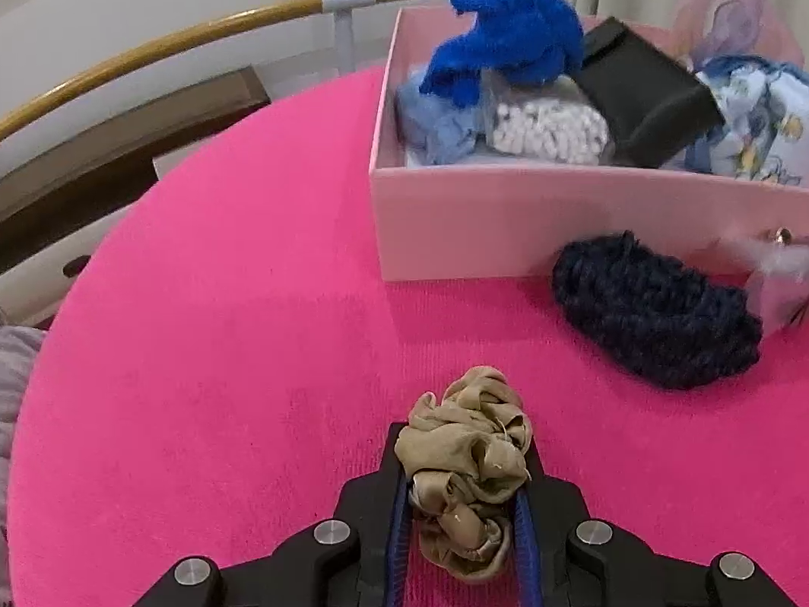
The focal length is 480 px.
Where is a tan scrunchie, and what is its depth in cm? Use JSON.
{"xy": [461, 449], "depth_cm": 9.6}
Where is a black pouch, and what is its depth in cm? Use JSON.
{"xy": [655, 109], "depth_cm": 19.4}
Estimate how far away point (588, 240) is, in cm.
15.5
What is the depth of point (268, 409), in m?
0.140
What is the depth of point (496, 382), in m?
0.118
